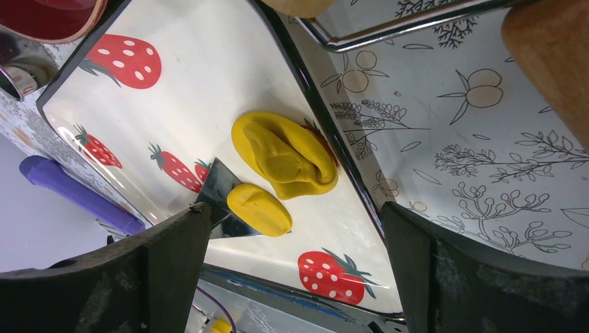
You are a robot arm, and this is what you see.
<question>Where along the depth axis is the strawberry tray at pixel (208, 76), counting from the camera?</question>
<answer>Roughly 0.163 meters</answer>
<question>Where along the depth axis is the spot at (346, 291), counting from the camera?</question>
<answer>Roughly 0.256 meters</answer>
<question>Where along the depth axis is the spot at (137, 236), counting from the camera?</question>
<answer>Roughly 0.099 meters</answer>
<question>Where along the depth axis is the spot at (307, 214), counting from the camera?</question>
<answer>Roughly 0.212 meters</answer>
